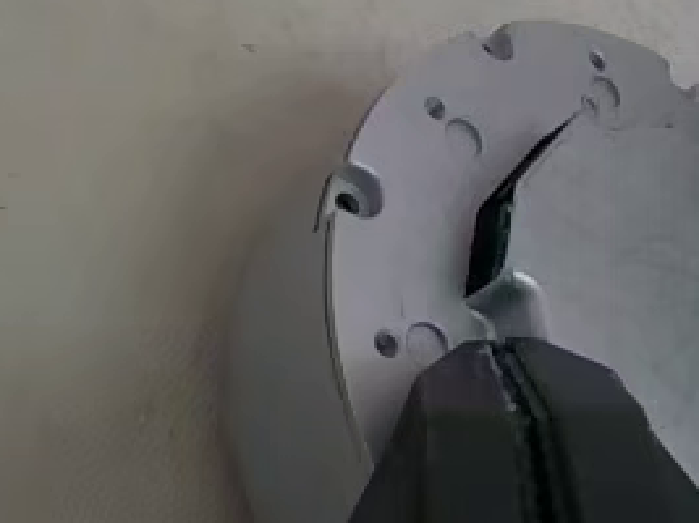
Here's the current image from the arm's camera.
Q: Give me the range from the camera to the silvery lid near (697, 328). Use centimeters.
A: 12.6 cm
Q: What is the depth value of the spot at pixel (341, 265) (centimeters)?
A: 10.8 cm
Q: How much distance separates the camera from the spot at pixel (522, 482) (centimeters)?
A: 7.1 cm
